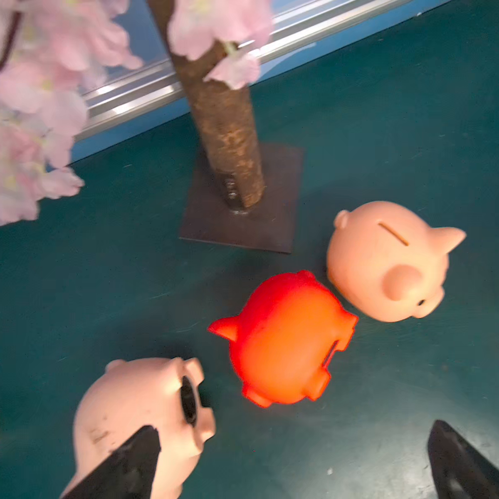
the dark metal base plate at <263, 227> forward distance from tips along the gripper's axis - 26.0cm
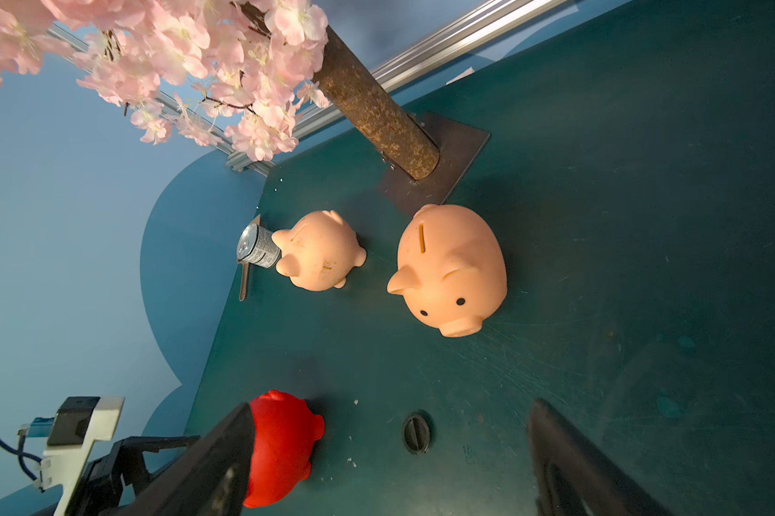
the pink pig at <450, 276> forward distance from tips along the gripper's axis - 15.5cm
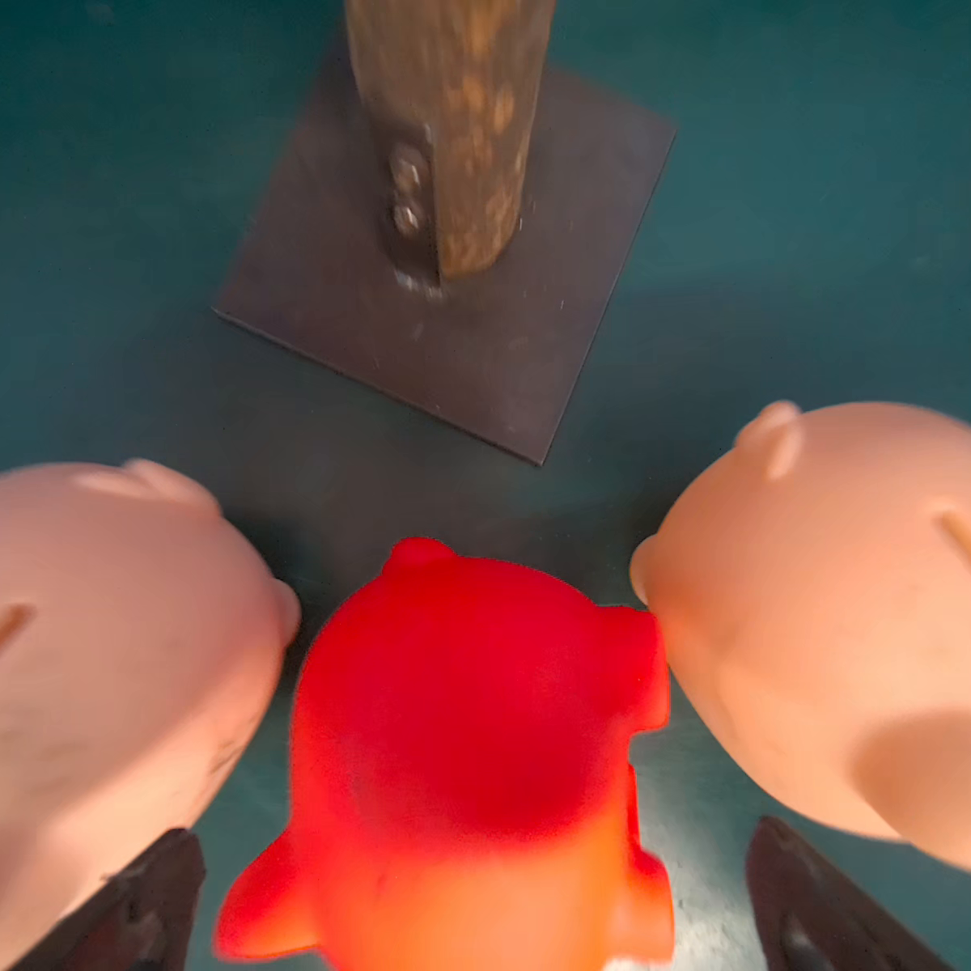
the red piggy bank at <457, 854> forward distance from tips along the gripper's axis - 0.7cm
